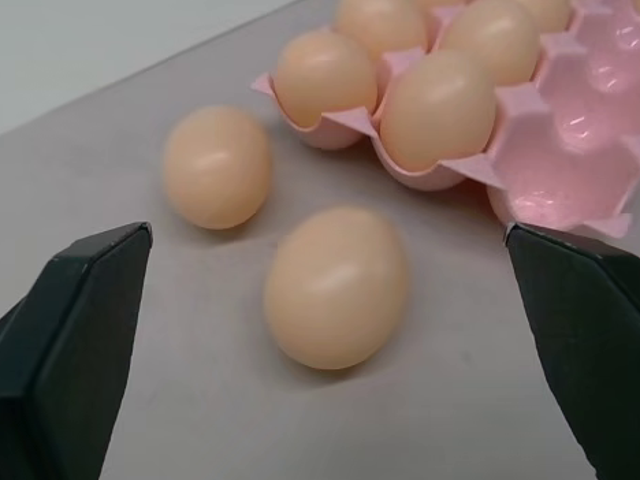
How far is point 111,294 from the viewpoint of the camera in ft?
0.258

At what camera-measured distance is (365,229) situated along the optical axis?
6.14 inches

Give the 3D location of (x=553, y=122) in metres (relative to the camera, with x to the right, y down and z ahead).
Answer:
(0.083, -0.042, 0.197)

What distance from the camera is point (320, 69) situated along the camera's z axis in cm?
19.4

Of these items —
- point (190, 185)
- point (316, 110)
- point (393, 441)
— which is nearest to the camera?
point (393, 441)

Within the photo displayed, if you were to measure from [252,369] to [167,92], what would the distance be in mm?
156

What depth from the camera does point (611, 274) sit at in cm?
7.8

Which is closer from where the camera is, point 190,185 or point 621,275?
point 621,275

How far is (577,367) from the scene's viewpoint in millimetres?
85

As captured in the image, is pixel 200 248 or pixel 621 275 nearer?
pixel 621 275

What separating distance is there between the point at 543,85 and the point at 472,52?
0.035 meters

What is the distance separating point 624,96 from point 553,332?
168mm

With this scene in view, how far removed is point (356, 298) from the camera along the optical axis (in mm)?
145

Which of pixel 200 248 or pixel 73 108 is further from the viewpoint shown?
pixel 73 108

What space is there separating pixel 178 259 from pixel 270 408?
0.063 metres

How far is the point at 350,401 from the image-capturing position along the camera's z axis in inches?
5.94

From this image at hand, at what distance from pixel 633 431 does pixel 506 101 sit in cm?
14.7

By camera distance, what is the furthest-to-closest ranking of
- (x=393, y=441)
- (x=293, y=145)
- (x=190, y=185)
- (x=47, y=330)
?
(x=293, y=145) → (x=190, y=185) → (x=393, y=441) → (x=47, y=330)

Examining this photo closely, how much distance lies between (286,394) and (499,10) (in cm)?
16.6

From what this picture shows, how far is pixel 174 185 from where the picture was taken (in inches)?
6.86

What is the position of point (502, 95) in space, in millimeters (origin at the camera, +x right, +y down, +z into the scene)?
(66, -53, 199)

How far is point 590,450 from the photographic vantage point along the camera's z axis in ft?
0.272

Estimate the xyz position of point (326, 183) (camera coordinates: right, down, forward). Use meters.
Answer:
(0.002, -0.022, 0.213)
